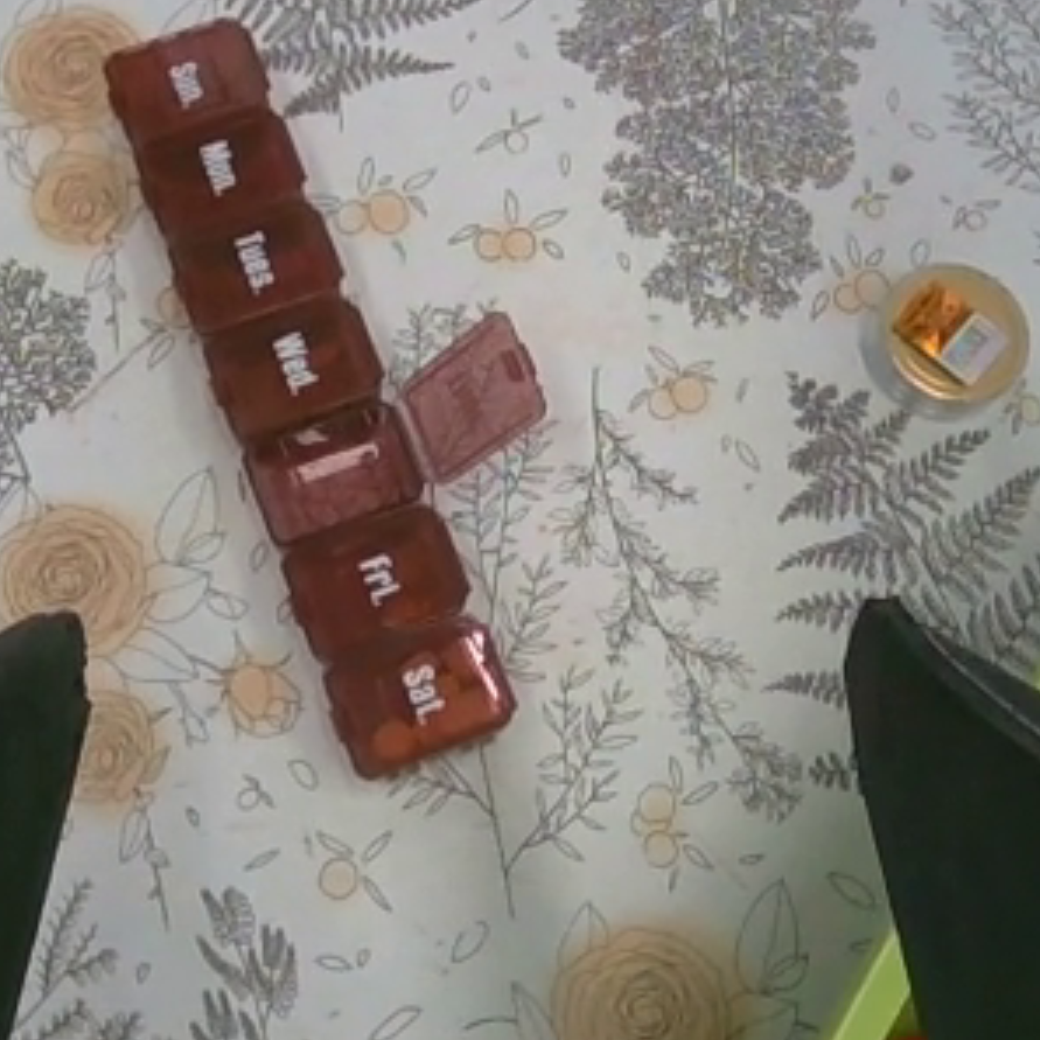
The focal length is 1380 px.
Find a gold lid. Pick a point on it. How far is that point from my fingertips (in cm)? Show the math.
Where the fingertips would meet: at (468, 648), depth ≈ 14.9 cm
Gold lid: at (957, 341), depth ≈ 35.1 cm
Forward = object depth - fingertip depth = 35.1 - 14.9 = 20.2 cm
Right of the fingertips ≈ 12.3 cm
Down from the fingertips ≈ -5.2 cm
Total distance = √(forward² + right² + down²) = √(20.2² + 12.3² + (-5.2)²) = 24.2 cm
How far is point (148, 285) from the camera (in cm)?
36.3
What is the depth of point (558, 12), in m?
0.393
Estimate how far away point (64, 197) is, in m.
0.370
